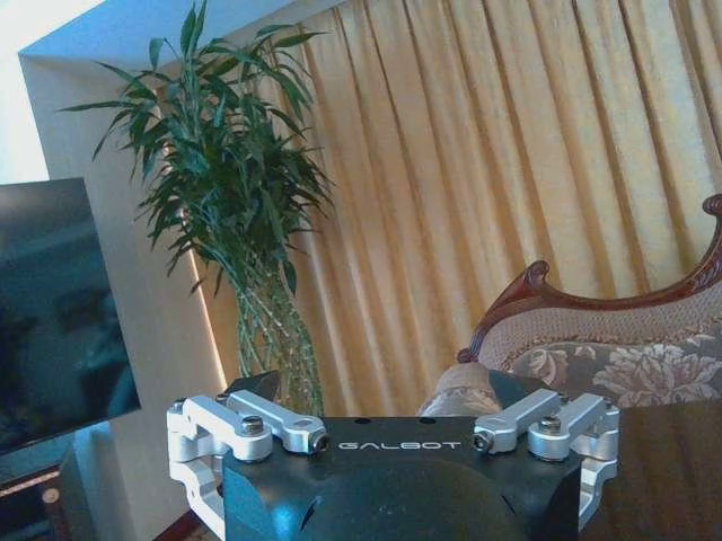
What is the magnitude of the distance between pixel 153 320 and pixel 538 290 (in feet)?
5.902

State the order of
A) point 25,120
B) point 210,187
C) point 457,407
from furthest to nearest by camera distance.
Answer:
point 25,120, point 210,187, point 457,407

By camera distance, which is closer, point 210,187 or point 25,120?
point 210,187

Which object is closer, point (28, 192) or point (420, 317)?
point (28, 192)

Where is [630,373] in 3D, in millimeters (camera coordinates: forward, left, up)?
(1204, -730, -266)

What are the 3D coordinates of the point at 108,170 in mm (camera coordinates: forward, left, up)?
(2151, 1238, 516)

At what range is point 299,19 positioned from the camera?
7.348ft

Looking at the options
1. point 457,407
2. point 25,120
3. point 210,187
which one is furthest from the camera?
point 25,120

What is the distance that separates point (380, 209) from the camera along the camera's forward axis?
7.333ft

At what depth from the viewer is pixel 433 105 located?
6.941 ft

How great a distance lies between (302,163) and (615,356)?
1.258m

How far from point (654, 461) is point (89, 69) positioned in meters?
2.585

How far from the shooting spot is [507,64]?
1993 mm

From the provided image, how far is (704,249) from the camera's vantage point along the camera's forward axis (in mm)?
1748

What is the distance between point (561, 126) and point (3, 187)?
2.233 metres

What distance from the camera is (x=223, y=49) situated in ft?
4.995

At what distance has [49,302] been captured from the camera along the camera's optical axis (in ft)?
5.329

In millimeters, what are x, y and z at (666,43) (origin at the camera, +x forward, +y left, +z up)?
(1767, -1217, 936)

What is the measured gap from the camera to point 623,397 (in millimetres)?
1180

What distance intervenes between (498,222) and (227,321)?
1.574 metres

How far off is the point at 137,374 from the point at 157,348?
183 millimetres

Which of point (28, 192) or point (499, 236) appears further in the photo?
point (499, 236)

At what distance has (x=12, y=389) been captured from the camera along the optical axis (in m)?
1.541
